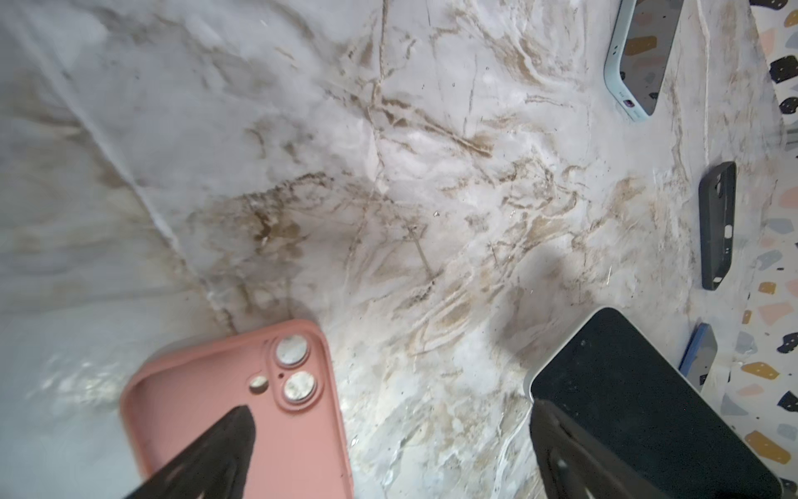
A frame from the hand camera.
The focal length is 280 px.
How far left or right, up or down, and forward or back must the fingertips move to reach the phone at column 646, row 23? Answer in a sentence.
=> 20.9 centimeters to the right, 14.7 centimeters up and 22.1 centimeters forward to get there.
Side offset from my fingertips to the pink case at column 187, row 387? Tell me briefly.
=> 8.3 centimeters to the left, roughly.
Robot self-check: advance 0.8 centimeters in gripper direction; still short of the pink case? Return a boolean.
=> true
